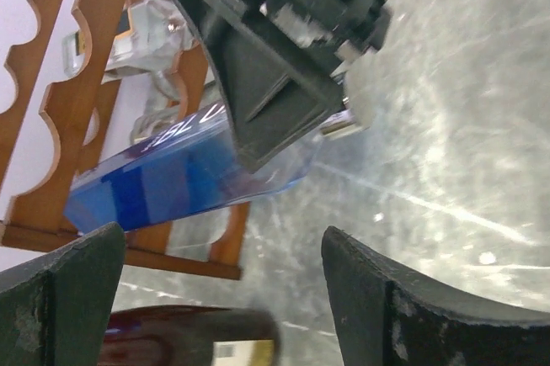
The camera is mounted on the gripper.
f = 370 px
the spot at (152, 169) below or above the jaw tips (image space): above
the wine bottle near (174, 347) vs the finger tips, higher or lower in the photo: lower
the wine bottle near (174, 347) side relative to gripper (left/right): left
